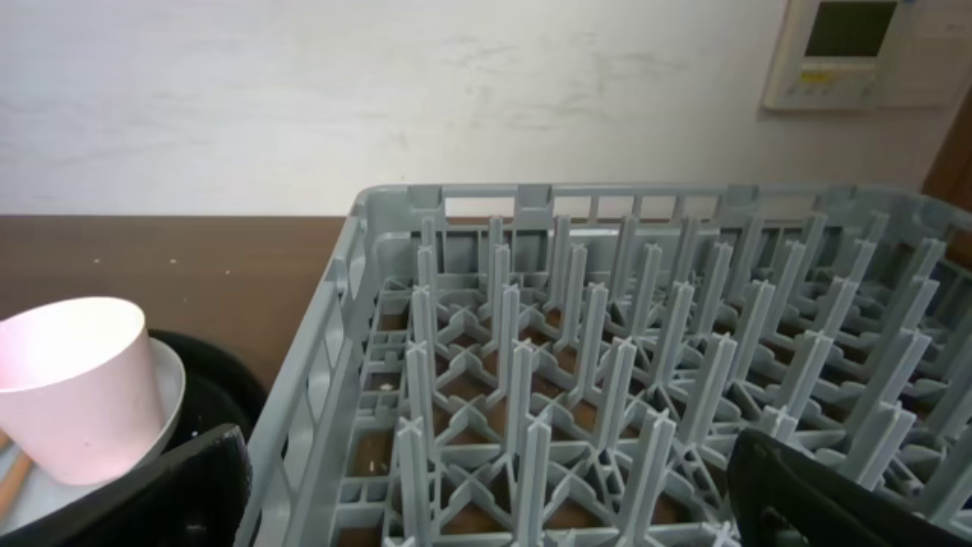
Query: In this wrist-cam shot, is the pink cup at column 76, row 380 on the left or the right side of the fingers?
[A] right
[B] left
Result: [B]
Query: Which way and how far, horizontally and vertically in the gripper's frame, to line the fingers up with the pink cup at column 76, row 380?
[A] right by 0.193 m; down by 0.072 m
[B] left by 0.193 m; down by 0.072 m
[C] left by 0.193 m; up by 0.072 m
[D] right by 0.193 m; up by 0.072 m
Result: [B]
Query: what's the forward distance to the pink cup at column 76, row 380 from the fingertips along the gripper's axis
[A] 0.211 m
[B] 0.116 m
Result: [B]
